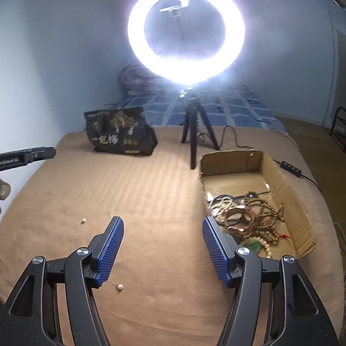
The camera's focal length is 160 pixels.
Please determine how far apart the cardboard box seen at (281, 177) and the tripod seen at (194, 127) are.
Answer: Around 238 millimeters.
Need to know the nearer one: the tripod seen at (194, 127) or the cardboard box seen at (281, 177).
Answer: The closer one is the cardboard box.
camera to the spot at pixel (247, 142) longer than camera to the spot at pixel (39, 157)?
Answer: yes
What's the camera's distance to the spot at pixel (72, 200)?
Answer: Around 369 millimeters.
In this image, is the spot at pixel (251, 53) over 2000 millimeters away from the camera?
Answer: no
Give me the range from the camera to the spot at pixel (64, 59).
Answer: Close to 530 millimeters.
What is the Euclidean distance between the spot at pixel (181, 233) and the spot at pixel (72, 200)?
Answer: 295 millimeters or so.
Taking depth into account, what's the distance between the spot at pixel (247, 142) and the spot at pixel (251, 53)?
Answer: approx 1279 millimeters
